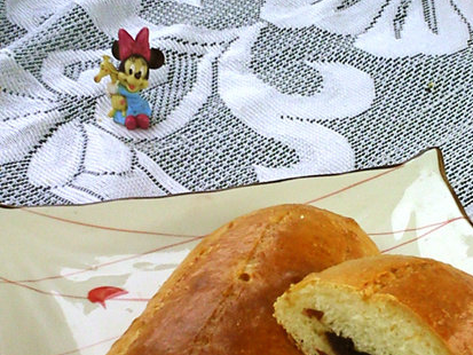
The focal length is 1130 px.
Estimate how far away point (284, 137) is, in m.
0.505
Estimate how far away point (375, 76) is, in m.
0.548
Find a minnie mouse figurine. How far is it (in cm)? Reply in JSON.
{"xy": [131, 78], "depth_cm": 49.1}
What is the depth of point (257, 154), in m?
0.495
